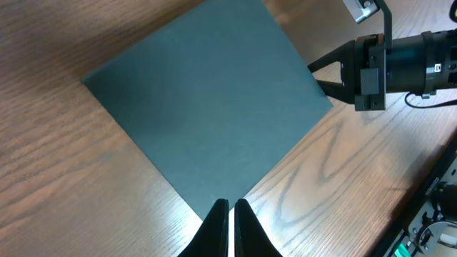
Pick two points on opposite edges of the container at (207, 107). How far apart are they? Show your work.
Actual span ≈ 17.7 cm
Edge pixels: (161, 28), (272, 166)
Span in pixels = √((272 - 161)² + (166 - 28)²) = 177 px
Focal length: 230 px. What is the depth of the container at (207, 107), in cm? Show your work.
Distance from the camera = focal length · actual span / span in pixels = 230 · 17.7 / 177 = 23.0 cm
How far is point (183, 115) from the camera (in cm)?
22.2
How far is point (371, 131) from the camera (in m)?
0.405
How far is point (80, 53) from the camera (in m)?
0.271
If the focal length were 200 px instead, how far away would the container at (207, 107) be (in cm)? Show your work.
Distance from the camera = focal length · actual span / span in pixels = 200 · 17.7 / 177 = 20.0 cm
